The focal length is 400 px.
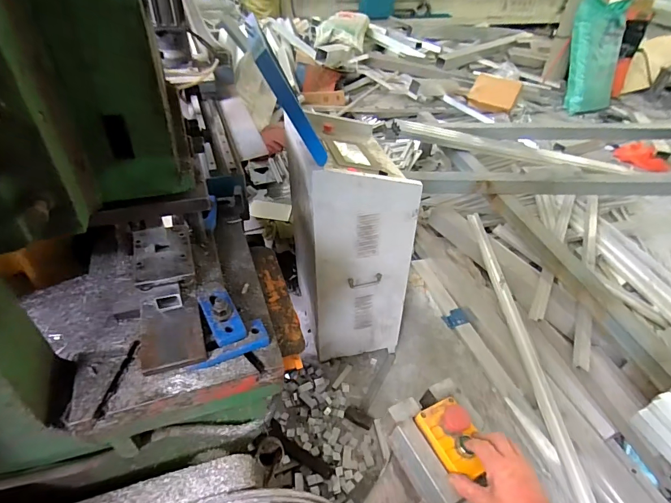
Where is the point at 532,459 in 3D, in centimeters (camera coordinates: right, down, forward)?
(67.1, 71.1, 136.1)

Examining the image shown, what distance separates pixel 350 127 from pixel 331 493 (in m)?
1.206

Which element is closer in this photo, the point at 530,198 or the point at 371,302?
the point at 371,302

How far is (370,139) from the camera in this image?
4.680 feet

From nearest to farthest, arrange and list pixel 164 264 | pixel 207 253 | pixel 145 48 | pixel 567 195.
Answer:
pixel 145 48, pixel 164 264, pixel 207 253, pixel 567 195

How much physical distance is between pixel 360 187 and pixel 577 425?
1.161 metres

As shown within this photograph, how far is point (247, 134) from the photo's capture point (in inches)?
44.77

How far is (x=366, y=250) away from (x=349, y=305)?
0.236m

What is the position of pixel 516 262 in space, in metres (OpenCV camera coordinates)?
(0.801, 0.049, 1.767)

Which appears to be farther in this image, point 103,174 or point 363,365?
point 363,365

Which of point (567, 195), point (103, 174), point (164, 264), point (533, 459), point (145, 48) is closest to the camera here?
point (145, 48)

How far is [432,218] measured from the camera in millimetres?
2106

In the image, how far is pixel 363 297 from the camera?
4.478 ft

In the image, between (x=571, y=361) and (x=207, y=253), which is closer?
(x=207, y=253)

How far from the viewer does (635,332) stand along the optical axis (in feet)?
4.310

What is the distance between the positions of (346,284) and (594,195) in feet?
5.500

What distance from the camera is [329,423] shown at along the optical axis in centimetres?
139.9

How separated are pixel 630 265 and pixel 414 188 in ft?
4.825

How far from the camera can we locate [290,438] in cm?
135.1

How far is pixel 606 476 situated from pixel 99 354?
1562 mm

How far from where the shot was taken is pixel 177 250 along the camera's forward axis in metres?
0.753

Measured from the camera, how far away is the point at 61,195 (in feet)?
1.350

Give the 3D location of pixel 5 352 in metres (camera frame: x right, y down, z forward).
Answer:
(-0.430, 0.132, 0.516)
